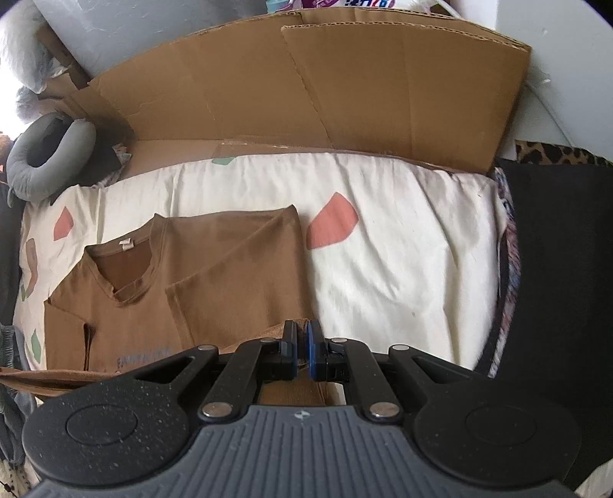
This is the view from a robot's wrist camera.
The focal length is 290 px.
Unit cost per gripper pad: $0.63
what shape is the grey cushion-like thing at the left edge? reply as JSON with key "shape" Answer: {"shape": "curved U"}
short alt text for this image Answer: Gripper over brown garment on cream cloth
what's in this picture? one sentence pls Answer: A black two-jaw gripper reaches over a partly folded brown garment lying on a cream cloth with a few coloured patches, with an open cardboard box behind it.
Tell me which of the point at (238, 376) and the point at (509, 195) sits nearer to the lens. Answer: point at (238, 376)
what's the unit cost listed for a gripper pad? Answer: The listed unit cost is $0.63 per gripper pad.
Which is the more faraway one, the point near (215, 261) or the rumpled cream sheet near (402, 268)? Answer: point near (215, 261)
Any idea how far the rumpled cream sheet near (402, 268) is from the point near (215, 261) in cm? Answer: 23.1
